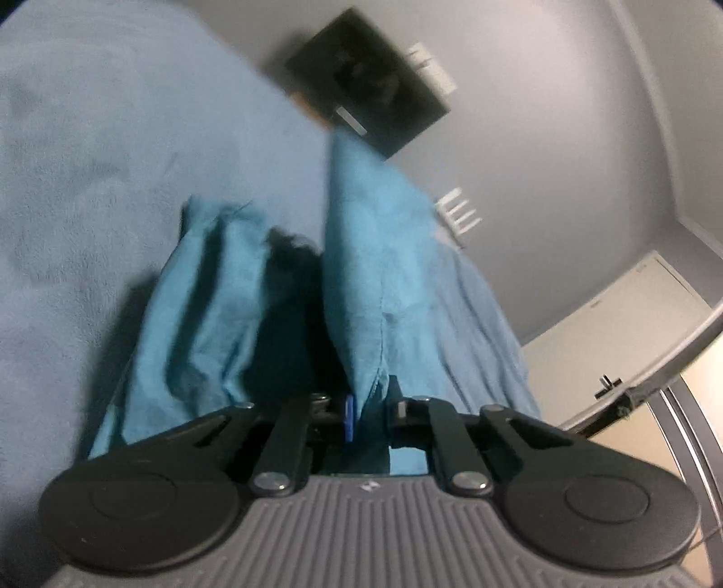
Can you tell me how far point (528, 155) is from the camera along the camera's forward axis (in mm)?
1818

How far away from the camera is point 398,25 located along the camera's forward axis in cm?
135.2

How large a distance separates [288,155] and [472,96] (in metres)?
1.586

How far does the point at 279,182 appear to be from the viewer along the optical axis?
44.2 centimetres

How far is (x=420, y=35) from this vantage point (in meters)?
1.392

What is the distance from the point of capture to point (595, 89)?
4.950 feet

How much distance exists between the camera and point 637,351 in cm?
194.4

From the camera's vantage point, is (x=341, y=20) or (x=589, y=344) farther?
(x=589, y=344)

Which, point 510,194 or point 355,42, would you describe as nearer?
point 355,42

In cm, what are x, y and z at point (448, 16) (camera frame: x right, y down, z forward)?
(47.8, -152.0, 131.5)

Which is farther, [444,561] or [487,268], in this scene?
[487,268]

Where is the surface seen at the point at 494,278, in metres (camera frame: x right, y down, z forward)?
(0.981, -0.112, 2.348)

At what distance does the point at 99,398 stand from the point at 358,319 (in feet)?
0.453

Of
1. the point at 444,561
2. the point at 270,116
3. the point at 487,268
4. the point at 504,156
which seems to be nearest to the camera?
the point at 444,561

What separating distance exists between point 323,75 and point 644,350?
114.38 inches

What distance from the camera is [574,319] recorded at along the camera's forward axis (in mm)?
2548

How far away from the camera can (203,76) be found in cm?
42.8

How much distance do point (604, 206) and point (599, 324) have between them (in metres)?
1.006

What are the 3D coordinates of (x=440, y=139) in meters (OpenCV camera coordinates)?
(0.455, -0.888, 1.756)

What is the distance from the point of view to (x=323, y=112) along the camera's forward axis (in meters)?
1.499

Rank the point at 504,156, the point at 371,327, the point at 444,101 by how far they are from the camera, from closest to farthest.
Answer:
the point at 371,327
the point at 444,101
the point at 504,156

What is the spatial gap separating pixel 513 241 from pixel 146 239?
2349mm

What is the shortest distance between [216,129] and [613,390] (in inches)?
102.52
